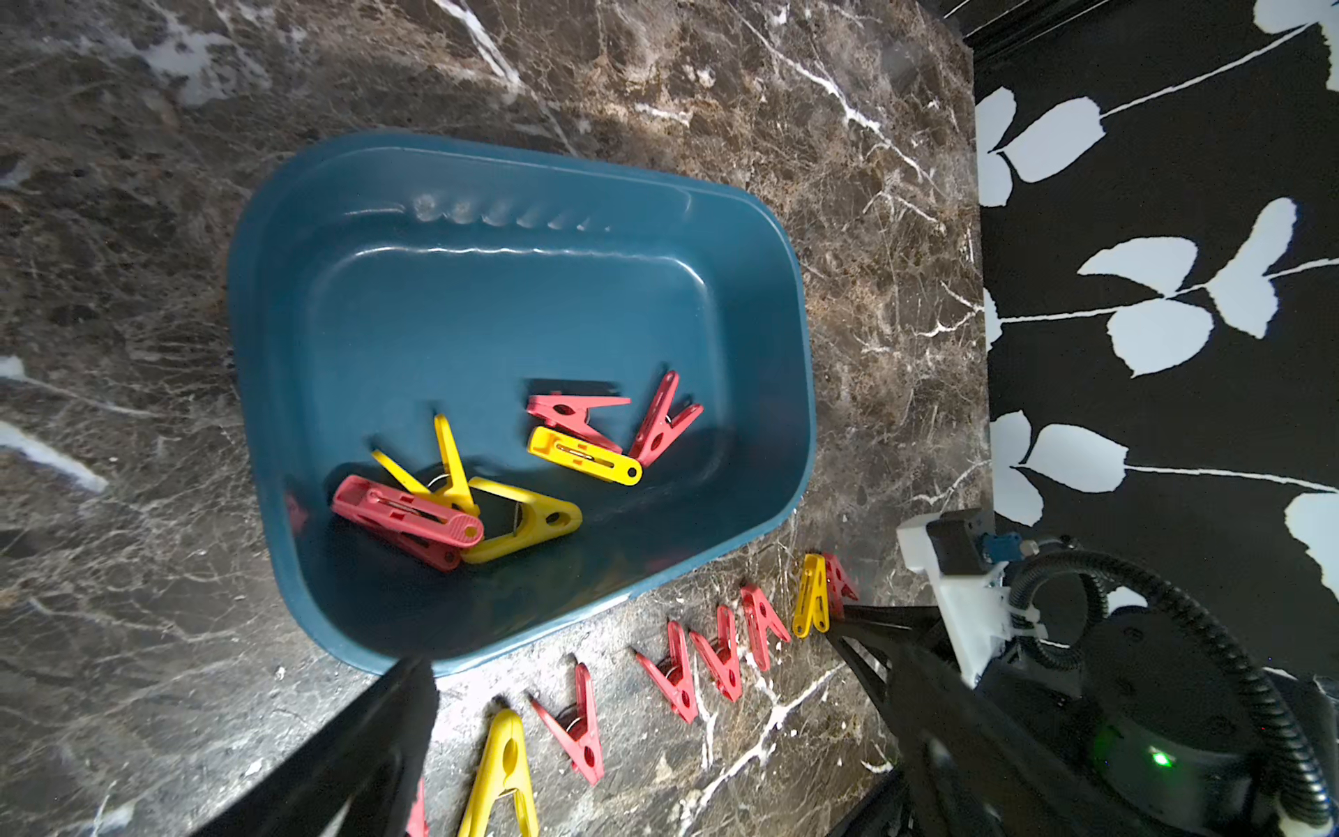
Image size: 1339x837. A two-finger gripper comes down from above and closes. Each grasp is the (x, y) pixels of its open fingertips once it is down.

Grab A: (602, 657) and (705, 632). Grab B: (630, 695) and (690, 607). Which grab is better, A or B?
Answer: B

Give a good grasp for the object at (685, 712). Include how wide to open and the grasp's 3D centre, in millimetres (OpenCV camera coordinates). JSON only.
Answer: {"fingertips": [[622, 644], [695, 726]], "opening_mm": 82, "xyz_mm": [2, 157, 280]}

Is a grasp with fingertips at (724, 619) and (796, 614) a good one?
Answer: No

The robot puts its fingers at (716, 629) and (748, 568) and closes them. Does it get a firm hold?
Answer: No

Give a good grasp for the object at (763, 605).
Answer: [[739, 649], [775, 597]]

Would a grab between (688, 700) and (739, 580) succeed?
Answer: No

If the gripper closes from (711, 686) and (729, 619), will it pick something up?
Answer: No

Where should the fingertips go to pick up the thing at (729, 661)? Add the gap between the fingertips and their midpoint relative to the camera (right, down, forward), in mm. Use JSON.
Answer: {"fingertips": [[695, 679], [739, 636]], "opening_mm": 41, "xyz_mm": [39, 153, 307]}

